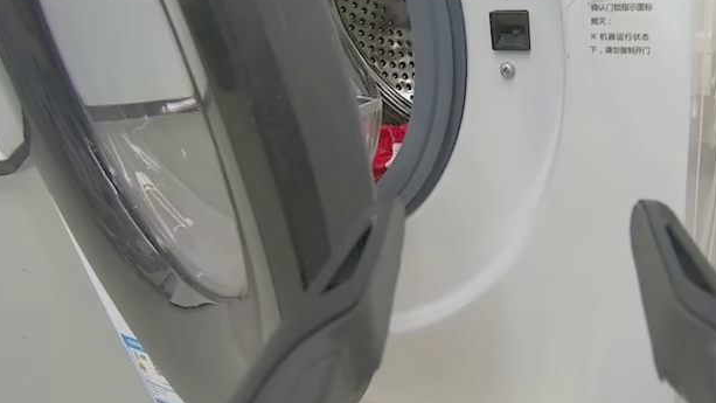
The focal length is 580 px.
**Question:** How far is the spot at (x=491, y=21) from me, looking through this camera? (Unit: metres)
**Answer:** 0.310 metres

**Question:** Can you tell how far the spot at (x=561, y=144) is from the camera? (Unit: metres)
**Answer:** 0.301 metres

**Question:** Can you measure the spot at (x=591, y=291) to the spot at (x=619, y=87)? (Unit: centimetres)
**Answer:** 13.4 centimetres

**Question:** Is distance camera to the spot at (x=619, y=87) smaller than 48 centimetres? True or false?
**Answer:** true

